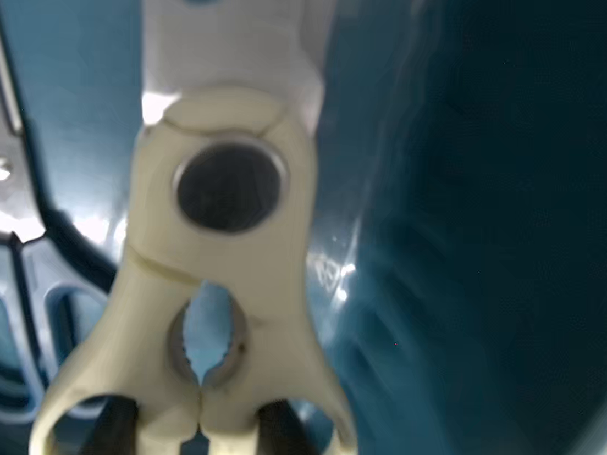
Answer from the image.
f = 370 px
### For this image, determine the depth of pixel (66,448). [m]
0.111 meters.

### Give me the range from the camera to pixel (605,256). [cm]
Maybe 8.0 centimeters.

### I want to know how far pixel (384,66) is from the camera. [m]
Pixel (384,66) sits about 0.107 meters away.

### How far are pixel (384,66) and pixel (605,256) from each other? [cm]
Roughly 6.0 centimeters in a straight line.

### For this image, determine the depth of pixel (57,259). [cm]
Around 10.0 centimeters.

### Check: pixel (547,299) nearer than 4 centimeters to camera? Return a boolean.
false

